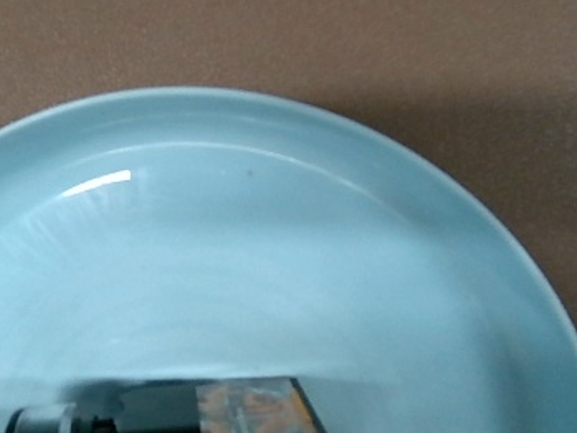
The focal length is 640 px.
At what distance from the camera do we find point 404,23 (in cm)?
15.1

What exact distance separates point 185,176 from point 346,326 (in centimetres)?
5.1

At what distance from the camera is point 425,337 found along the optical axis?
150 mm

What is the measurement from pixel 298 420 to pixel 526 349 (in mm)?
53

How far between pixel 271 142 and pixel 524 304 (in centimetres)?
6.4

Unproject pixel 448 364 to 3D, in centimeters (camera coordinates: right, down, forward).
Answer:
(3.6, 3.4, 15.1)

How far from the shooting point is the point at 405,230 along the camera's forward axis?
0.144 m

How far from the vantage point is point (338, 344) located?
0.151 metres

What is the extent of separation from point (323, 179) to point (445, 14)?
4.7 cm

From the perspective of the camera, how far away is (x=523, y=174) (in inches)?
6.12

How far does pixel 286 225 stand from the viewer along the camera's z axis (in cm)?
14.7

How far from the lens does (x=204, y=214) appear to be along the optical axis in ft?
0.479

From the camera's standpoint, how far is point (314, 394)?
15.3 centimetres

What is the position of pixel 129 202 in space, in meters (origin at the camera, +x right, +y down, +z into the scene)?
(-0.037, -0.003, 0.145)

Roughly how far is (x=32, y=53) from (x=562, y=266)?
135 millimetres

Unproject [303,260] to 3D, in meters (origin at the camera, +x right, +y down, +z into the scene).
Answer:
(0.003, 0.010, 0.148)

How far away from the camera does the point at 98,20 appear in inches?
5.84

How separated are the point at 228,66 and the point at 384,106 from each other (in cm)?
3.7
